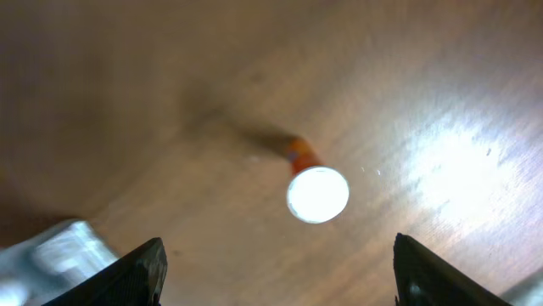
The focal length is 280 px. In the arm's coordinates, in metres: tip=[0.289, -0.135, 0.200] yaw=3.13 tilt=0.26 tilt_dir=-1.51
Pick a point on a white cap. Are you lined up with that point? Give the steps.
White cap: at (317, 194)
Where the gripper would land: (273, 151)
Offset right in the picture ≈ 0.027 m
Offset up in the picture ≈ -0.001 m
Picture right, in the arm's axes = (cos(yaw), sin(yaw)) = (cos(3.13), sin(3.13)) = (-1.000, 0.012)
Picture up, in the arm's axes = (-sin(yaw), cos(yaw)) = (-0.012, -1.000)
Move = offset right × picture right + offset up × picture up = 0.027 × (-1.000, 0.012) + (-0.001) × (-0.012, -1.000) = (-0.027, 0.001) m
New position = tip + move = (0.289, -0.135) + (-0.027, 0.001) = (0.262, -0.134) m
Length of the move = √((-0.027)² + 0.001²) = 0.027 m
Lined up (within 0.02 m)? 0.027 ≥ 0.02, so no
